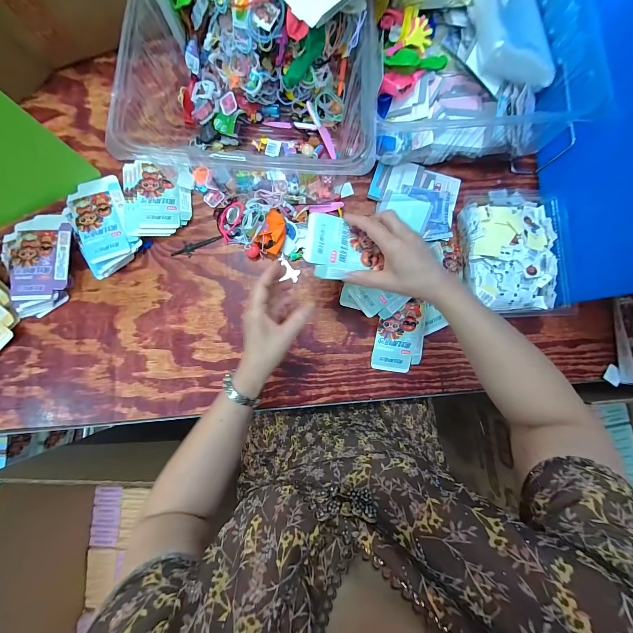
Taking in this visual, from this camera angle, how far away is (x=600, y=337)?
539 millimetres

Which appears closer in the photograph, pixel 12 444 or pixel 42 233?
pixel 42 233

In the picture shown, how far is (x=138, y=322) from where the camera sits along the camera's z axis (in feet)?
1.642

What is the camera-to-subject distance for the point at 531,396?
31.3 centimetres

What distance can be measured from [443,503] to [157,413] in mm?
450

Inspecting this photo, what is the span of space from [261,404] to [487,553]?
36.1 centimetres

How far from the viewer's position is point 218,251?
1.674 ft

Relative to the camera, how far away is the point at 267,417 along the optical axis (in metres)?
0.534

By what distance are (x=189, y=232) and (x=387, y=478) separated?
0.488 metres

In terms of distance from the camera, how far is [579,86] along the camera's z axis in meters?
0.446

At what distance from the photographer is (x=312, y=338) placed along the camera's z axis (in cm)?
50.2

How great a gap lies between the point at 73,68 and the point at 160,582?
81.6 centimetres

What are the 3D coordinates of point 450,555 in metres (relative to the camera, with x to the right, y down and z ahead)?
(0.093, 0.165, 0.200)

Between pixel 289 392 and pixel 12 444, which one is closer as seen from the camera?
pixel 289 392

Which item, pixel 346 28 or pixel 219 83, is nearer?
pixel 346 28

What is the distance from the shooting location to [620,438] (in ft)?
2.507

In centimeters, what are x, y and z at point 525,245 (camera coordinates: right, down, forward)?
(35.2, -12.0, 48.8)

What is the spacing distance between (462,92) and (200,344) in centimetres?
61.7

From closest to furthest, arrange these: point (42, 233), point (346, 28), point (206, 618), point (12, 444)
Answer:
point (206, 618), point (346, 28), point (42, 233), point (12, 444)

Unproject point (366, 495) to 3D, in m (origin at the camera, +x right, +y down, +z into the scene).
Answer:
(0.043, 0.152, 0.246)

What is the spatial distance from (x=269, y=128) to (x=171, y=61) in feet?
0.682

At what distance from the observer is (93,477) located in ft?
2.346

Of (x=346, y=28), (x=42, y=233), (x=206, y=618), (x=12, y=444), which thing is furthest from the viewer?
(x=12, y=444)
